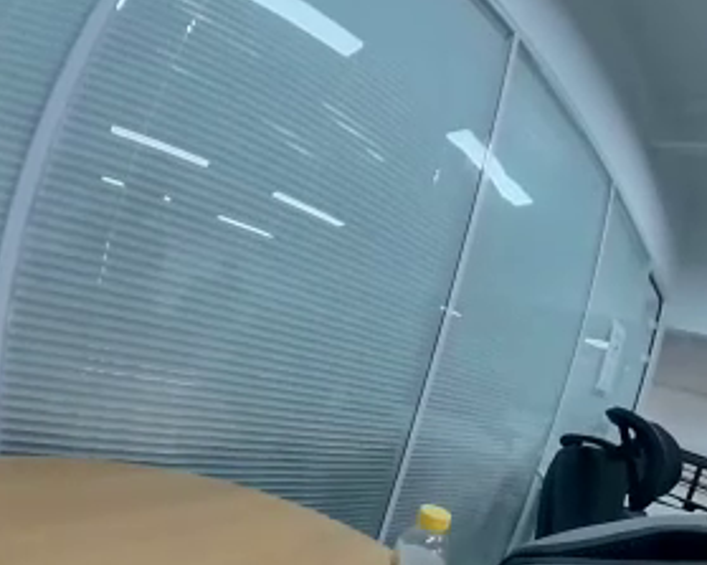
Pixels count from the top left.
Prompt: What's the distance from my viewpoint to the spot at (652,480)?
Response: 44.3 centimeters.

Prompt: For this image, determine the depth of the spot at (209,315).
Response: 79.3 centimeters.

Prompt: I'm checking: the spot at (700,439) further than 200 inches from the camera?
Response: No.

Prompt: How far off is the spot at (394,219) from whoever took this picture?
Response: 108.5 centimeters.

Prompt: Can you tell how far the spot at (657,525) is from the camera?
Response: 9.8 centimeters.

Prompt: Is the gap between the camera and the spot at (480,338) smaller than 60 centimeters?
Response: No.

